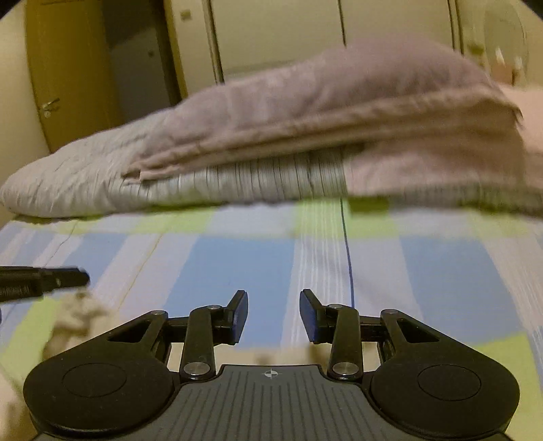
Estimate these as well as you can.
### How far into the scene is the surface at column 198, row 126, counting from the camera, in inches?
16 in from the camera.

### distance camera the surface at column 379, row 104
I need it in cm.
I'd estimate 31 cm.

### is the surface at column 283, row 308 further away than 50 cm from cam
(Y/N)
N.

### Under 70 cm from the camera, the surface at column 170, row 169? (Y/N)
Y.

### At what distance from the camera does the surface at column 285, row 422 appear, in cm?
Roughly 4 cm from the viewpoint.

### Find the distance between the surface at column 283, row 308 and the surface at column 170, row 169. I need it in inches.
About 13 in apart.

